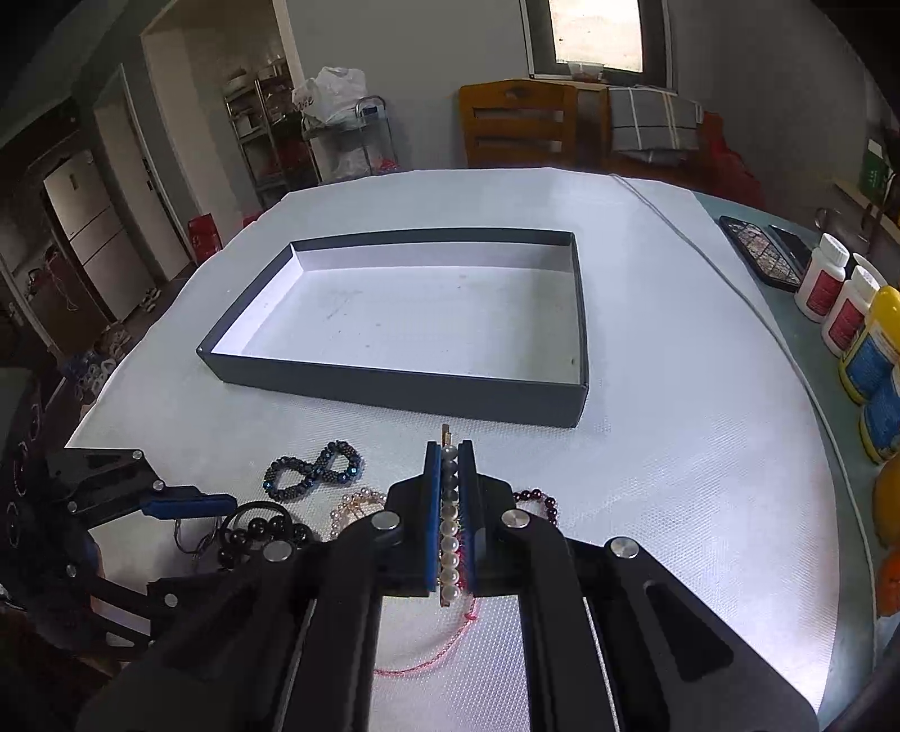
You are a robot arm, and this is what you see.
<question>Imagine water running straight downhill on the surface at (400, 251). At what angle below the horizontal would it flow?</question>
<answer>~83 deg</answer>
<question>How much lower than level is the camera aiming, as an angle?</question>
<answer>~48 deg</answer>
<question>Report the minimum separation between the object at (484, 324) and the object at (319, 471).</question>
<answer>~3 centimetres</answer>
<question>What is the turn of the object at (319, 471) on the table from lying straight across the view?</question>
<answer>~18 deg</answer>
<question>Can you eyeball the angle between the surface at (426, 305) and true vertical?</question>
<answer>~89 deg</answer>
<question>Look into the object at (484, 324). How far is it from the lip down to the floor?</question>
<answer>~4 centimetres</answer>
